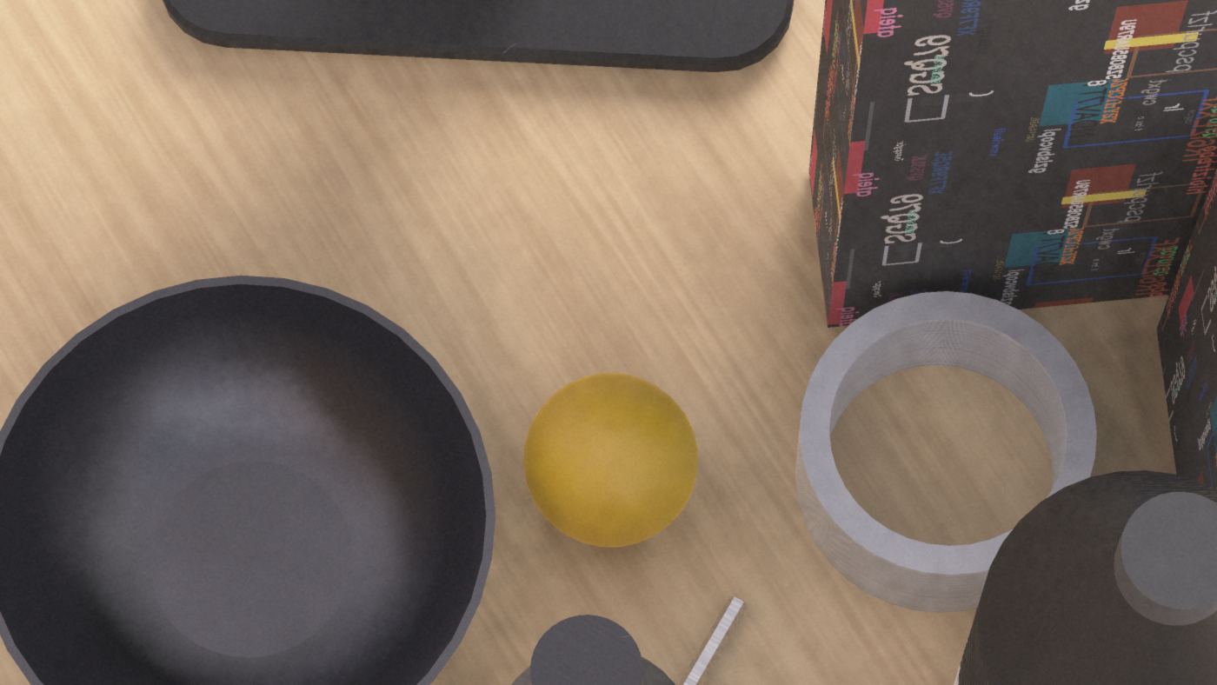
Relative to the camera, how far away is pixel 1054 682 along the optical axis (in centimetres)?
99.6

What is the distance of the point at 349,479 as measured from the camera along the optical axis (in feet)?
4.183

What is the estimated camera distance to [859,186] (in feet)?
3.835

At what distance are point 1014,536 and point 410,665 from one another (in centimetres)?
27.3

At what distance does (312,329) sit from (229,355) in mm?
31

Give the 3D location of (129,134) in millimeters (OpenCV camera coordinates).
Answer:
(-164, -71, 1321)

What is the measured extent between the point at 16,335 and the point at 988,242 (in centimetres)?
32.9

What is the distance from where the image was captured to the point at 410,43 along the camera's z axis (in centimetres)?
131.9

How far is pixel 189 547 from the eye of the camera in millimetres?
1270

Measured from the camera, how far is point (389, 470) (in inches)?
49.98

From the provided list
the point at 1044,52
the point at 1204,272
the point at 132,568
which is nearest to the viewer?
the point at 1044,52

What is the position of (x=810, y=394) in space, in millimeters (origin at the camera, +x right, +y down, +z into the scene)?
(65, 17, 1237)

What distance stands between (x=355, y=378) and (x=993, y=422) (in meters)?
0.213

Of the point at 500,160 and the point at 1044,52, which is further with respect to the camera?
the point at 500,160

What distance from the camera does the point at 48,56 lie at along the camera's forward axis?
133.0 centimetres

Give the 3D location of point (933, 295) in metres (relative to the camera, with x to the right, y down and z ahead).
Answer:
(0.105, -0.015, 1.247)

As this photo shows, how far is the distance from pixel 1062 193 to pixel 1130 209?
31mm

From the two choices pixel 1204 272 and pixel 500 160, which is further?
pixel 500 160

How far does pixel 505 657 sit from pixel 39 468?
164 millimetres

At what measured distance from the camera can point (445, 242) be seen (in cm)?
130.7

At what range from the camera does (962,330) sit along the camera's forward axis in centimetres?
125.4

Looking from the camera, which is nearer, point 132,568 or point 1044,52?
point 1044,52

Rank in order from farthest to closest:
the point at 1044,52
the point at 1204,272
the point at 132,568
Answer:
the point at 132,568
the point at 1204,272
the point at 1044,52
